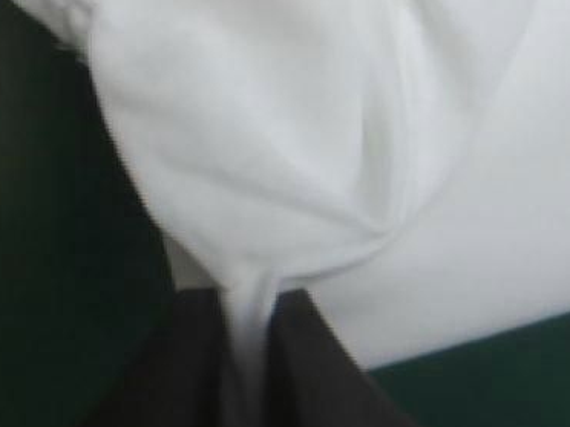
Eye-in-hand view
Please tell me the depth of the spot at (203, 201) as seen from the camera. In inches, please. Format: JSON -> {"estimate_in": 4.4}
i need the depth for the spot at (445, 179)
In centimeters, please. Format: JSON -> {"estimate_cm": 12.6}
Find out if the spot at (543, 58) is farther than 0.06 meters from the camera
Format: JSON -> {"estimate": true}
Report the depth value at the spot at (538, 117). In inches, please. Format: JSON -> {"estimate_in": 5.1}
